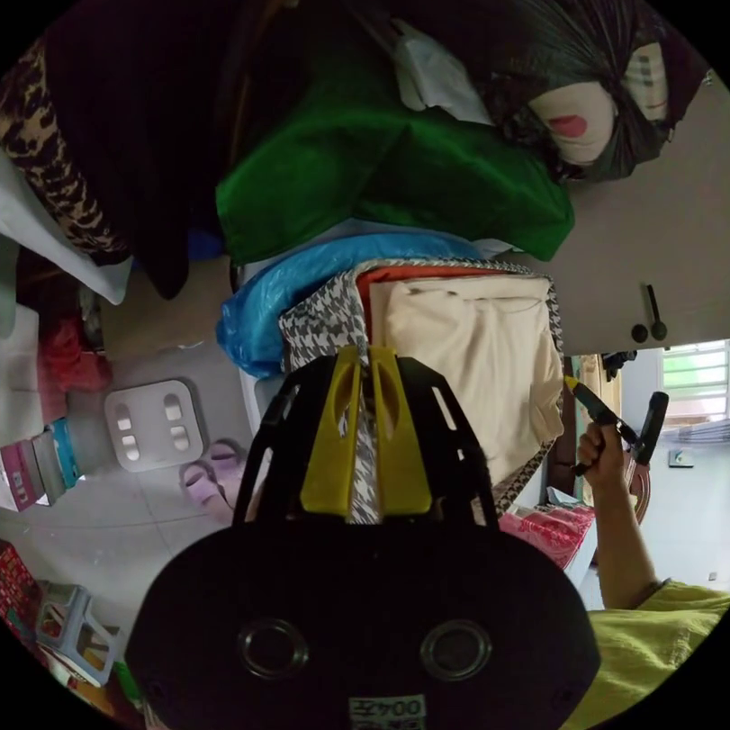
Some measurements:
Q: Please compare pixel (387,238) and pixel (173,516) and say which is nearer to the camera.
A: pixel (387,238)
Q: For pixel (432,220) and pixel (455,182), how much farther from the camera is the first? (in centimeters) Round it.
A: 8
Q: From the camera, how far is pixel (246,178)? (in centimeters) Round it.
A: 17
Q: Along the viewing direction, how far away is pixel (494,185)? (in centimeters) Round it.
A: 27
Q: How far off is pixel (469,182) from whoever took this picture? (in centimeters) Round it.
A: 26
